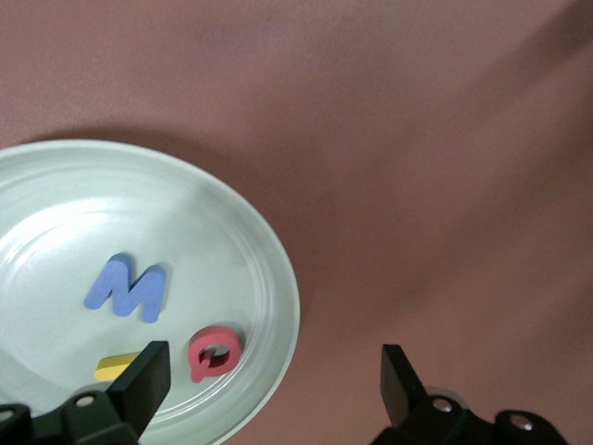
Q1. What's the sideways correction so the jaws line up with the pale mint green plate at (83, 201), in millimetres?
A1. 98 millimetres to the left

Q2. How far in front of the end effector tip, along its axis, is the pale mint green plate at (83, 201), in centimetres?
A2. 2.1 centimetres

